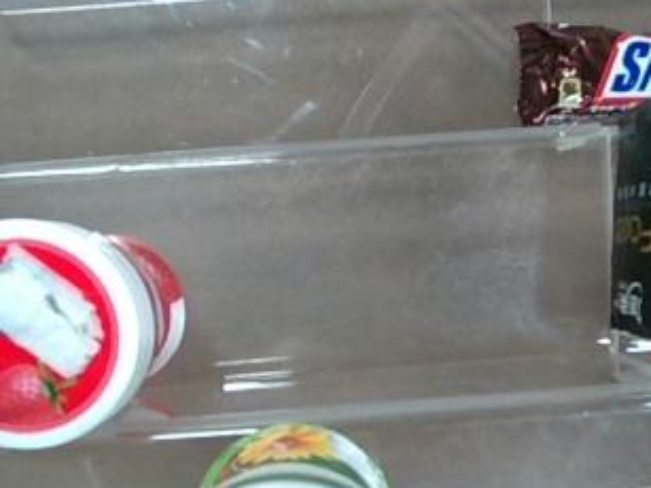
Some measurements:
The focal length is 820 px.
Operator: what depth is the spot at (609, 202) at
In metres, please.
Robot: 0.280
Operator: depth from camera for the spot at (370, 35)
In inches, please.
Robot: 14.4
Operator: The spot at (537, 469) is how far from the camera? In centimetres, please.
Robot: 21.8
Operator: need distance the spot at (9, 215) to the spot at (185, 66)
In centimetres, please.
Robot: 12.0
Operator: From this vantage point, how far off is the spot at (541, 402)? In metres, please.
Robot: 0.218
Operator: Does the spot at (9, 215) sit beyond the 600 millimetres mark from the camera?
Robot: No
